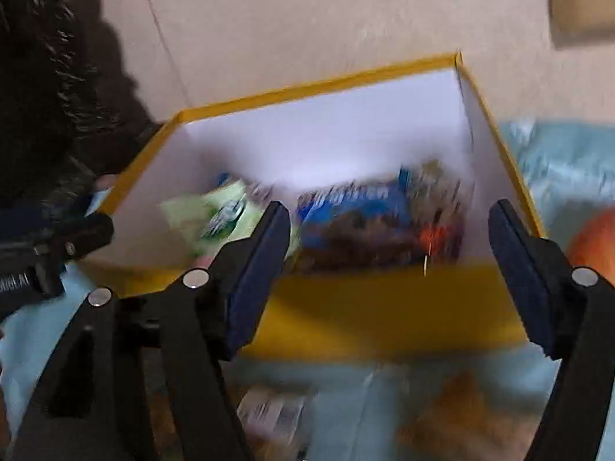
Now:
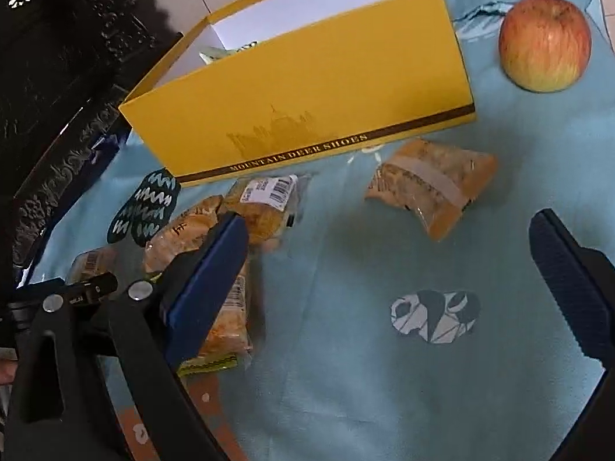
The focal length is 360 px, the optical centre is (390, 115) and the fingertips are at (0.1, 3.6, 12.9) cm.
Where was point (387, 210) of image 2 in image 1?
[421, 459]
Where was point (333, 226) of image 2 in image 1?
out of view
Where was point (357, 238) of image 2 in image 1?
out of view
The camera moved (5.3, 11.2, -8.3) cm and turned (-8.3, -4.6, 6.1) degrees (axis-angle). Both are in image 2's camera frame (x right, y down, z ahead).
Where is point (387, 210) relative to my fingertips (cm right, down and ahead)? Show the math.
In image 1: (421, 459)
Lens distortion: too large to triangulate
Depth ≈ 24.9 cm
Right of the camera = (x - centre x) * depth / focal length = (387 - 390) * 24.9 / 360 = -0.2 cm
Down from the camera = (y - centre y) * depth / focal length = (210 - 115) * 24.9 / 360 = 6.6 cm
Offset = (right, down, depth) - fingertips = (-0.2, 6.6, 24.9) - (0.1, 3.6, 12.9) = (-0.3, 3.0, 12.0) cm
Between the fingers? no
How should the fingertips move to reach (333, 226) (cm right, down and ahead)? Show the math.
In image 1: out of view, so can't triangulate
Depth ≈ 25.3 cm
Right of the camera ≈ -4.2 cm
Down from the camera ≈ 8.2 cm
Offset = (right, down, depth) - fingertips = (-4.2, 8.2, 25.3) - (0.1, 3.6, 12.9) = (-4.3, 4.6, 12.4) cm
Between the fingers? no
